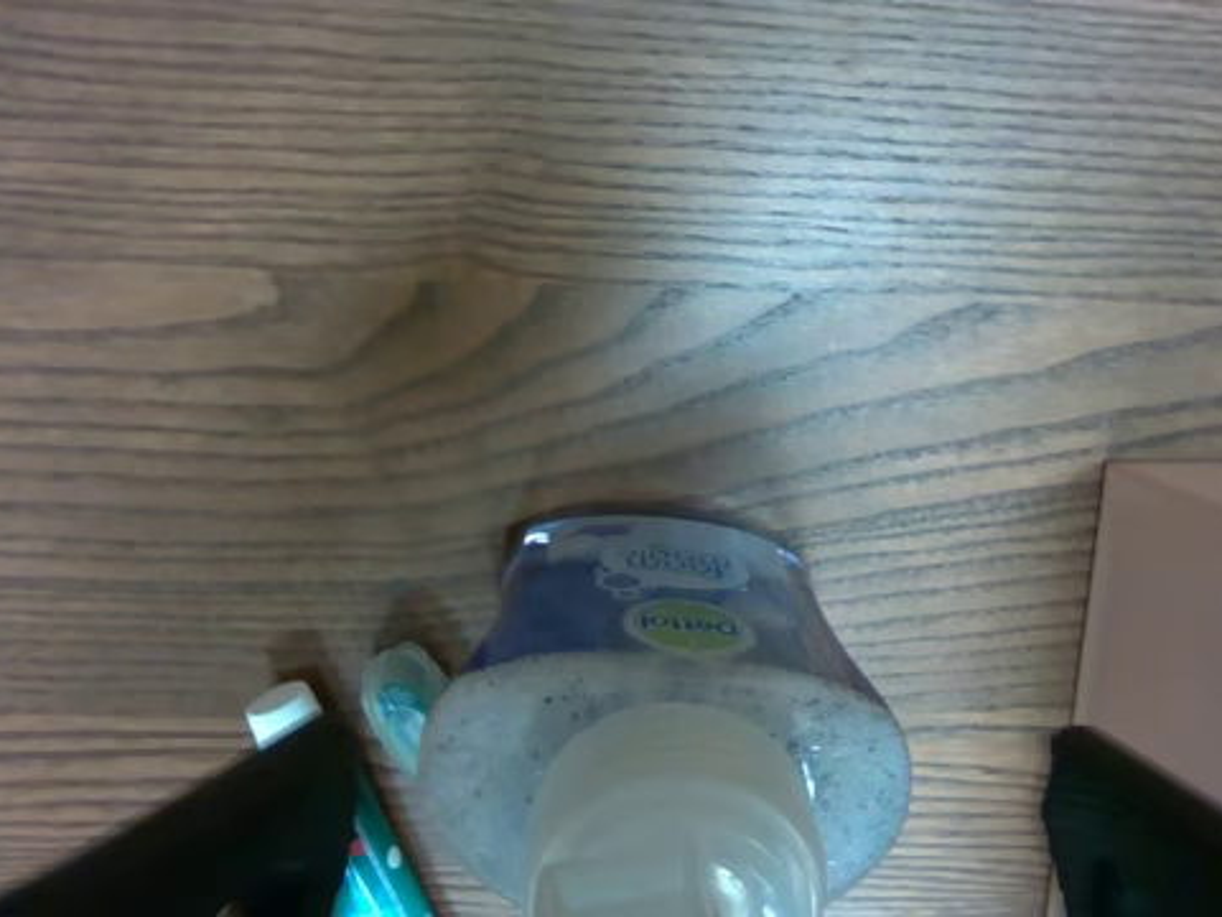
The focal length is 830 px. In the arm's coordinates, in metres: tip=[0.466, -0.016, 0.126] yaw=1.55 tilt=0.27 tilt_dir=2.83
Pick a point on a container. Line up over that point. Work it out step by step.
Container: at (663, 775)
Going straight down, the gripper lands at: (682, 614)
Offset right in the picture ~ -0.004 m
Offset up in the picture ~ -0.012 m
Picture right, in the arm's axes = (cos(yaw), sin(yaw)) = (cos(1.55), sin(1.55)) = (0.021, 1.000)
Picture up, in the arm's axes = (-sin(yaw), cos(yaw)) = (-1.000, 0.021)
Move = offset right * picture right + offset up * picture up = -0.004 * (0.021, 1.000) + (-0.012) * (-1.000, 0.021) = (0.012, -0.004) m
Goal = tip + move = (0.466, -0.016) + (0.012, -0.004) = (0.478, -0.020) m
Length of the move = sqrt(0.012**2 + (-0.004)**2) = 0.013 m
Lined up before the move (within 0.02 m)? 0.013 < 0.02, so yes
